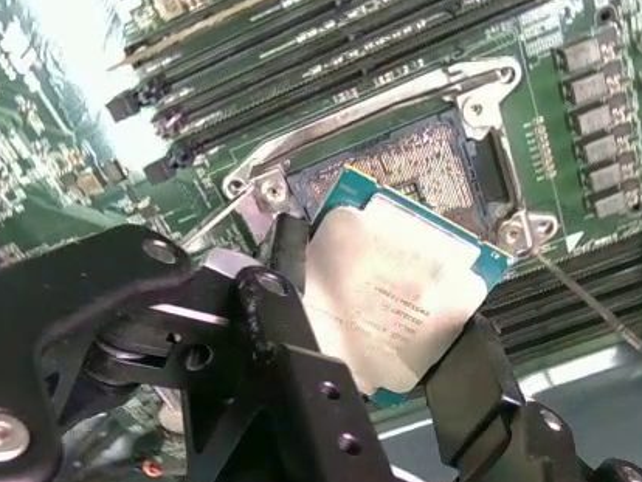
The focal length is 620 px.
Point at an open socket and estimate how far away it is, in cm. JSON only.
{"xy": [431, 160], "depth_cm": 20.3}
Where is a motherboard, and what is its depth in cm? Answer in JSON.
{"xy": [0, 132], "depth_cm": 19.9}
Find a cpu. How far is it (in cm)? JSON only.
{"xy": [394, 289], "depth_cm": 14.3}
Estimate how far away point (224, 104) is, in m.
0.193
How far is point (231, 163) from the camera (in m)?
0.206
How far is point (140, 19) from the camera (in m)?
0.181
